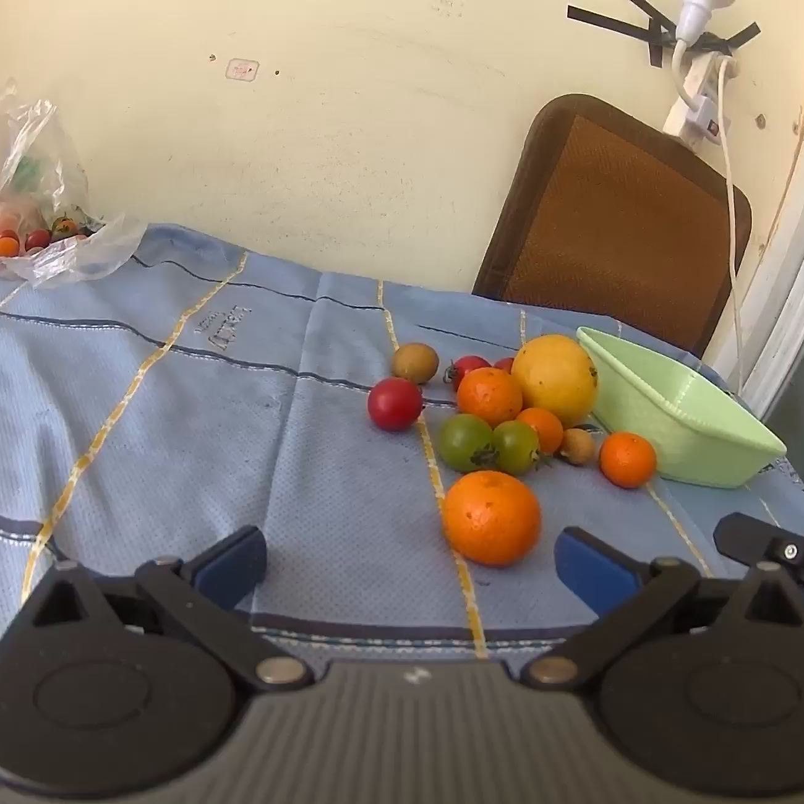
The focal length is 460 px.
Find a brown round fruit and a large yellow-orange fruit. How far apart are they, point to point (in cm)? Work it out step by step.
Brown round fruit: at (417, 361), depth ≈ 29.1 cm
Large yellow-orange fruit: at (554, 372), depth ≈ 27.6 cm
Difference in the image plane ≈ 8.5 cm
Depth difference = 29.1 - 27.6 = 1.5 cm
Total distance = √(difference in the image plane² + depth difference²) = √(8.5² + 1.5²) = 8.6 cm
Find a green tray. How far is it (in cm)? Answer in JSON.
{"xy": [705, 439], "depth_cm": 26.1}
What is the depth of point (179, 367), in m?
0.231
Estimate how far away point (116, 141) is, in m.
0.361
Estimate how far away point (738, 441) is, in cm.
26.3
